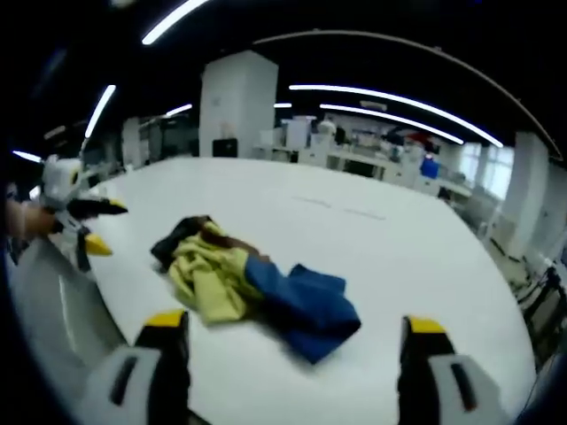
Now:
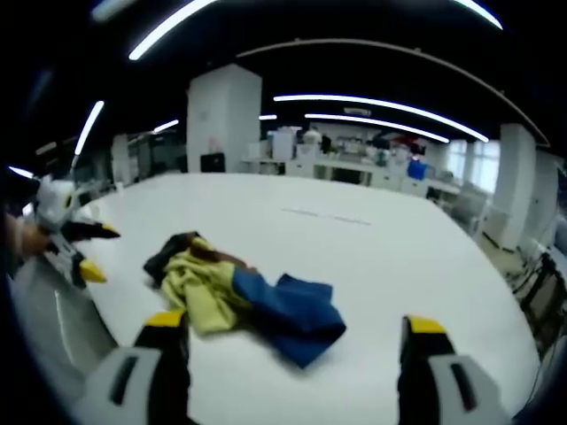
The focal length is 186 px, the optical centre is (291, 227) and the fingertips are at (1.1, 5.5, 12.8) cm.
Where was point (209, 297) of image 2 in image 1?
[219, 284]
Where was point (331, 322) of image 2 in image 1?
[346, 318]
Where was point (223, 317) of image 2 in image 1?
[233, 306]
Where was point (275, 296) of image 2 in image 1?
[288, 287]
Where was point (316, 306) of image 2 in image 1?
[331, 300]
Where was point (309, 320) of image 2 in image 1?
[324, 314]
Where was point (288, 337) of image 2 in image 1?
[300, 332]
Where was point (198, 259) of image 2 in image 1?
[209, 245]
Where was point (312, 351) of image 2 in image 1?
[324, 347]
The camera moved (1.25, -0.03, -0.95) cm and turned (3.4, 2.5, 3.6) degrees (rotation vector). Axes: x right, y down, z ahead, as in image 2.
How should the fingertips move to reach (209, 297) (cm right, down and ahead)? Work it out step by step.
Same point in image 1: (219, 284)
Lens distortion: too large to triangulate
Depth: about 22.1 cm
Right of the camera: about -11.1 cm
Down from the camera: about 9.3 cm
Offset = (right, down, depth) - fingertips = (-11.1, 9.3, 22.1) - (1.1, 5.5, 12.8) = (-12.2, 3.8, 9.3) cm
If I closed now, would that point be between the fingertips? no
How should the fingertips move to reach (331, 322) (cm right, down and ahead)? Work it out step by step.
Same point in image 1: (346, 318)
Lens distortion: too large to triangulate
Depth: about 17.0 cm
Right of the camera: about 4.1 cm
Down from the camera: about 9.7 cm
Offset = (right, down, depth) - fingertips = (4.1, 9.7, 17.0) - (1.1, 5.5, 12.8) = (3.0, 4.2, 4.2) cm
If I closed now, would that point be between the fingertips? no
